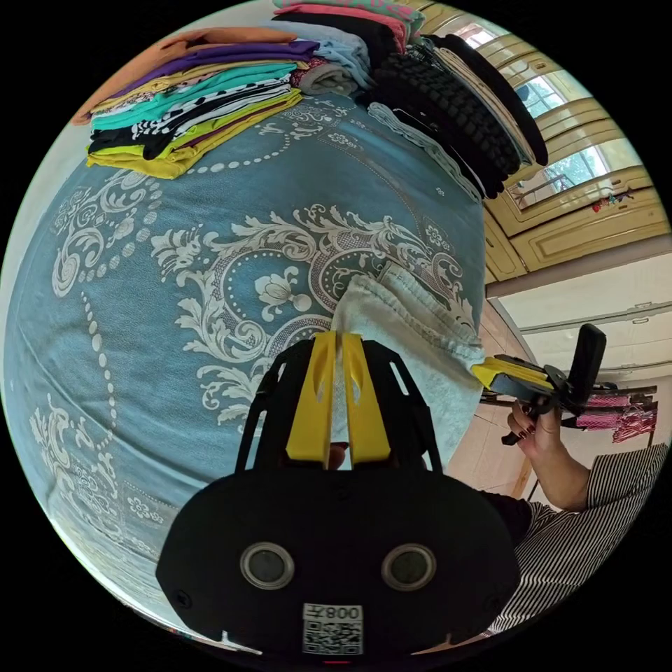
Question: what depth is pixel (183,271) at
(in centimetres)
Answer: 17.7 centimetres

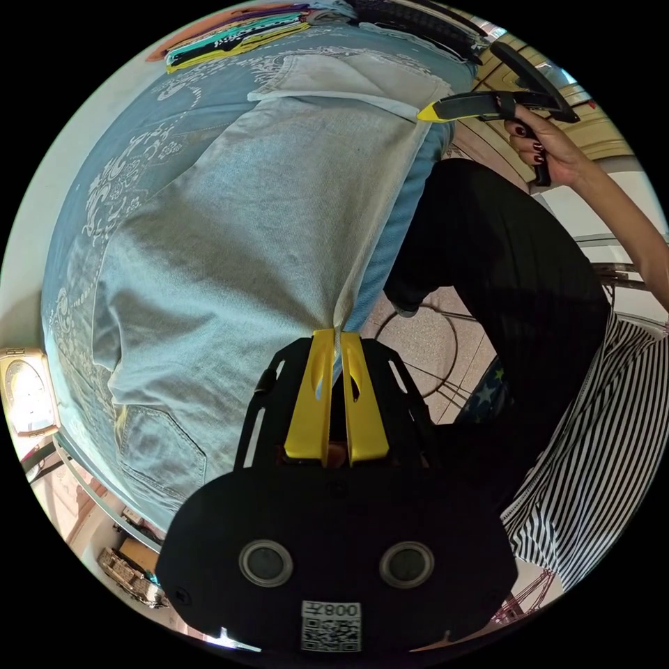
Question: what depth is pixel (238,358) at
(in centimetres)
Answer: 22.9 centimetres

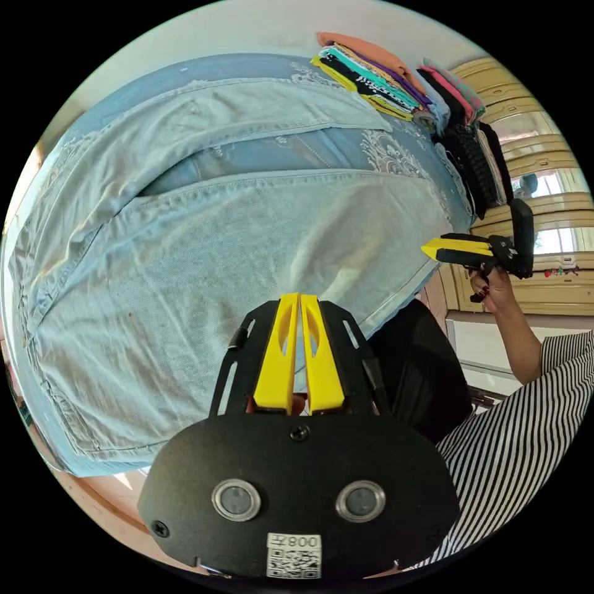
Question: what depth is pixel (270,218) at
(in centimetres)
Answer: 21.8 centimetres

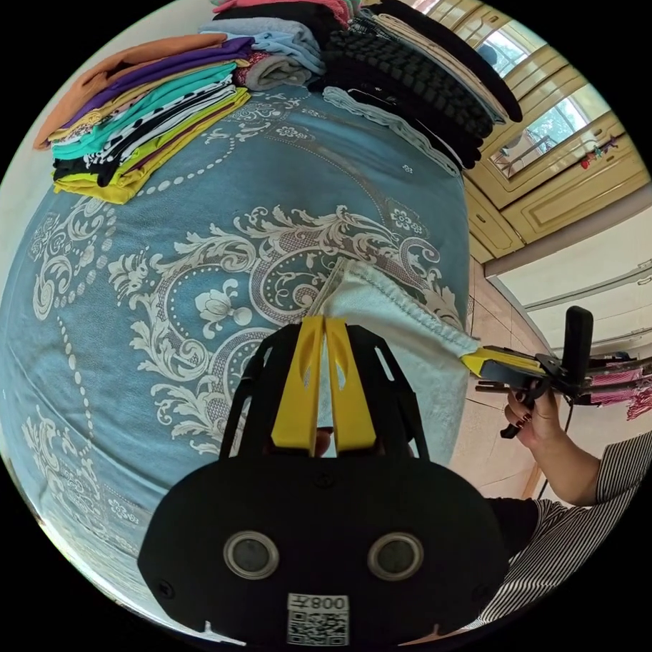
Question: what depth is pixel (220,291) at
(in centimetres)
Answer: 21.0 centimetres

